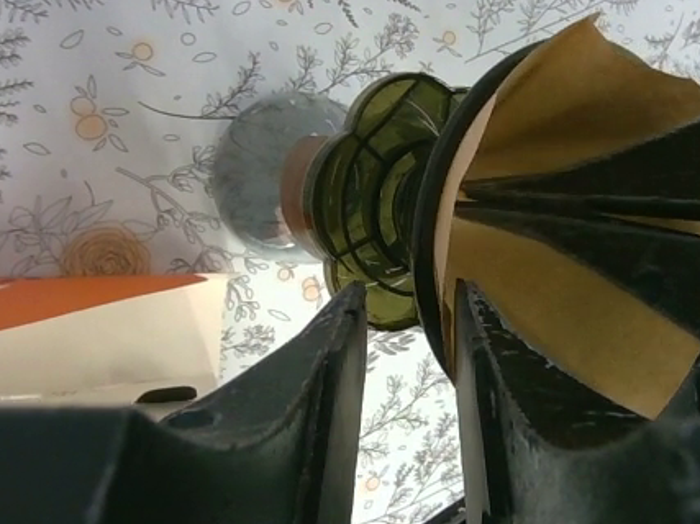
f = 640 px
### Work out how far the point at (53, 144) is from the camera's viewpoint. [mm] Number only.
296

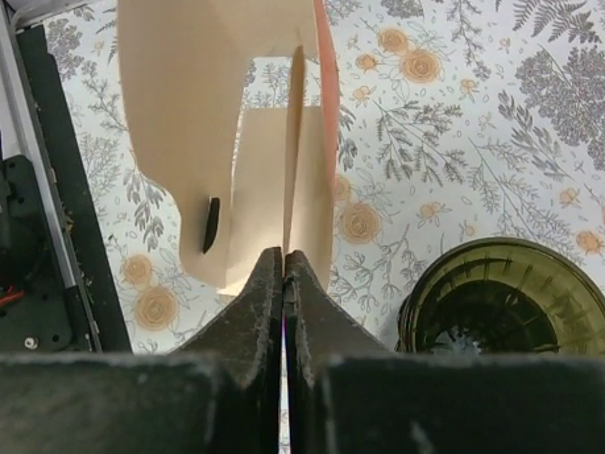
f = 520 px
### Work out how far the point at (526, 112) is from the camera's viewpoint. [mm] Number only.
513

